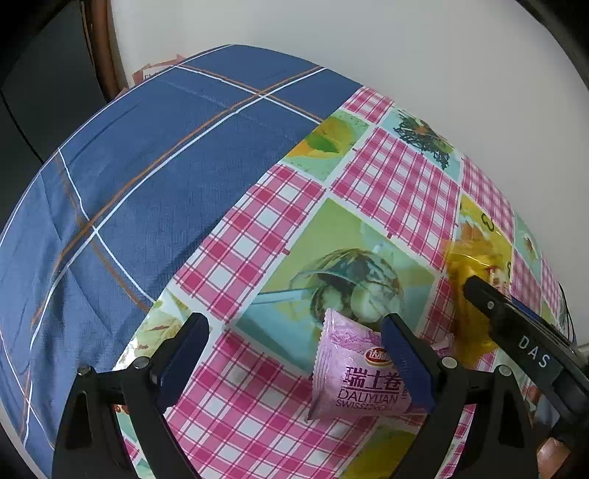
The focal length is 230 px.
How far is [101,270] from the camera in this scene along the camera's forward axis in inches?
4.94

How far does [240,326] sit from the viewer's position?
0.436 feet

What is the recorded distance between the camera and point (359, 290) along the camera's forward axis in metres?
0.15

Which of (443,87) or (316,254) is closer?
(316,254)

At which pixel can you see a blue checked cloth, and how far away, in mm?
(147, 177), 159 mm

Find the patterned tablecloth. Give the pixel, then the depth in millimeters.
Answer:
(397, 184), 191 millimeters

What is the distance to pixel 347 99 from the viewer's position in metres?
0.24

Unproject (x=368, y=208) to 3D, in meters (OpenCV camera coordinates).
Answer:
(0.061, -0.037, 0.176)

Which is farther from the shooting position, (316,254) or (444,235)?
(444,235)

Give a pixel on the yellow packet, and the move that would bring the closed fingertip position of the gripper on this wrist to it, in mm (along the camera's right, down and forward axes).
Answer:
(471, 325), offset (143, 23, 2)

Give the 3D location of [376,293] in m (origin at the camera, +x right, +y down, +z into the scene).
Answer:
(0.059, 0.029, 0.154)

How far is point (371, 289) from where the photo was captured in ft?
0.51

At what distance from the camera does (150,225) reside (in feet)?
0.48

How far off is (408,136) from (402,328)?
0.773 feet

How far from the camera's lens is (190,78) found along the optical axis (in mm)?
223

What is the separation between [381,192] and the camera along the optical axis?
7.25 inches

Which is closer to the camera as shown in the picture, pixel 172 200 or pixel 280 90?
pixel 172 200

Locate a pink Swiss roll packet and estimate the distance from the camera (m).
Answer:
(359, 372), 0.102 m

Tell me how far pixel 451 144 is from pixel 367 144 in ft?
0.52

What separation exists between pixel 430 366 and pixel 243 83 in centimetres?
32.5

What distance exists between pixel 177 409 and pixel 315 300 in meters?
0.12
